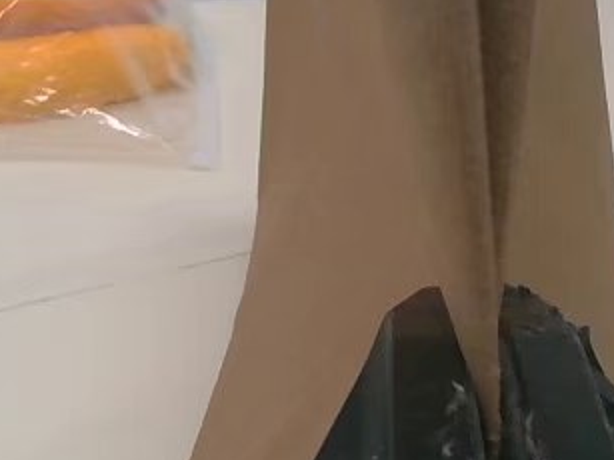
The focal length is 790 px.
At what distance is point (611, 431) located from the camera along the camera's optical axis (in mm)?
63

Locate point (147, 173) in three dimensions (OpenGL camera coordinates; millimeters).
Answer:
(-72, 26, -373)

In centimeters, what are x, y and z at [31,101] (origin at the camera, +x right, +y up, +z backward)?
(-13.1, 6.2, -39.6)

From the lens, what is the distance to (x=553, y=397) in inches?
2.53

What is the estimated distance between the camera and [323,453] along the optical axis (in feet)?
0.218

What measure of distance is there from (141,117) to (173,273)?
136 mm

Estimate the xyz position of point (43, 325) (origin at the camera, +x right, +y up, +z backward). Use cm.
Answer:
(-8.6, -3.2, -27.0)

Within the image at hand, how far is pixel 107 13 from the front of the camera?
0.423 meters

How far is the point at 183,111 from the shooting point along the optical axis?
1.403ft

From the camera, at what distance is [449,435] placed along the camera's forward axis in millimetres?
62

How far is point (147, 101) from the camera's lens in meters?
0.417

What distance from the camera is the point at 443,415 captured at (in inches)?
2.52

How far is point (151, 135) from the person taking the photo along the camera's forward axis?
0.401 m
